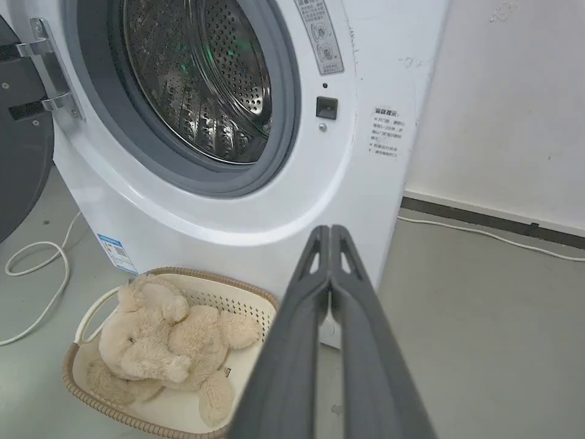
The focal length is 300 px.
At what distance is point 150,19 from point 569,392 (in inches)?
38.23

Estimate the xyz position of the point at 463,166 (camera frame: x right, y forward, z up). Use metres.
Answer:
(0.473, 0.782, 0.147)

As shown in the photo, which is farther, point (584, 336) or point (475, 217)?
point (475, 217)

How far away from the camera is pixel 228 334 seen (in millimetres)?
549

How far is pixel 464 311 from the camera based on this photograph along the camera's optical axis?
649mm

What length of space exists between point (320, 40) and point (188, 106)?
33.7 cm

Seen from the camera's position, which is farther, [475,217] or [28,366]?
[475,217]

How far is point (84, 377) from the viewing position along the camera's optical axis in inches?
18.17

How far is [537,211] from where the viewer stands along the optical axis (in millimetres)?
757

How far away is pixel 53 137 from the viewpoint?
0.482 m

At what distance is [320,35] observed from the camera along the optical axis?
10.75 inches

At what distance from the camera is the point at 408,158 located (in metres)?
0.287

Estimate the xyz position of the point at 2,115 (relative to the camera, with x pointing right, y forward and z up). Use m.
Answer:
(-0.390, 0.418, 0.140)

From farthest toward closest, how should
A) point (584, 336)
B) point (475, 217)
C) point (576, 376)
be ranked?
point (475, 217)
point (584, 336)
point (576, 376)

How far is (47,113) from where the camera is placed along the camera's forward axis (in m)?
0.460

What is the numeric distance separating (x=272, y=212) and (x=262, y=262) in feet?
0.318

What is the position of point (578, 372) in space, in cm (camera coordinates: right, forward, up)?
(57.4, 52.6, -30.9)

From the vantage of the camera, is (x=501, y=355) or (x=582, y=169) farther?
(x=582, y=169)

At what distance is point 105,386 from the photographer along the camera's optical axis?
0.477 metres

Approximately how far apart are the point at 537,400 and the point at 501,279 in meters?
0.290

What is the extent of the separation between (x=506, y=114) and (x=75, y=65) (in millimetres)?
854

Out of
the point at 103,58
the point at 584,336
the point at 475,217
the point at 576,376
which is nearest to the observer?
the point at 103,58

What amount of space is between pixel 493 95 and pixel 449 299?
499 mm
